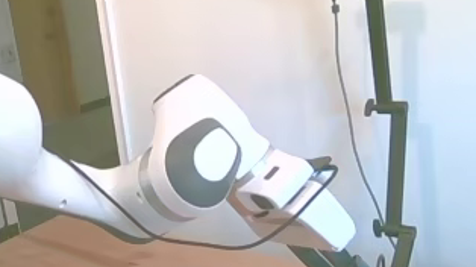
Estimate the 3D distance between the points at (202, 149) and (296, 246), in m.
0.240
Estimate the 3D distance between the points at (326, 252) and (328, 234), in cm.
6.4
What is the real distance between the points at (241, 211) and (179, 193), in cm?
13.7
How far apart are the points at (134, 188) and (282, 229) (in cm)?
20.6
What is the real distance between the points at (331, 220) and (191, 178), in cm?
16.6
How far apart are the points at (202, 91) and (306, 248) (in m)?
0.262
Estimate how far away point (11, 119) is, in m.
0.504
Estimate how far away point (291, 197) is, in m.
0.652
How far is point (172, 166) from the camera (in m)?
0.610
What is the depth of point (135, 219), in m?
0.670
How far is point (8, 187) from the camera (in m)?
0.549
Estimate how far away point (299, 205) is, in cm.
64.7
